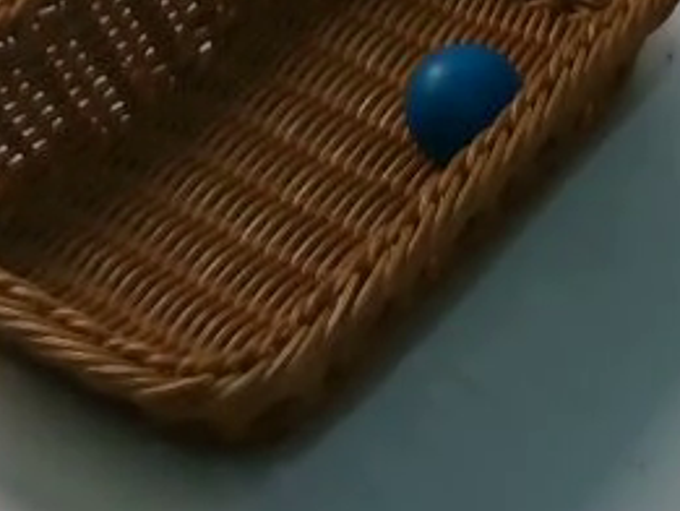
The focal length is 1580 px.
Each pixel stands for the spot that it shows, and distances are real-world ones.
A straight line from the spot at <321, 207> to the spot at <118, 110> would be 3.7 in long.
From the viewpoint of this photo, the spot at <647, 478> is 18.8 in away.
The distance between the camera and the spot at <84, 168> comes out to 23.6 in.
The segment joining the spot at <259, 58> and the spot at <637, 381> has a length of 8.5 in.
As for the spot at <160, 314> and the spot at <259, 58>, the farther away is the spot at <259, 58>.
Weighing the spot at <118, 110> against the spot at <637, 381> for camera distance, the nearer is the spot at <637, 381>.
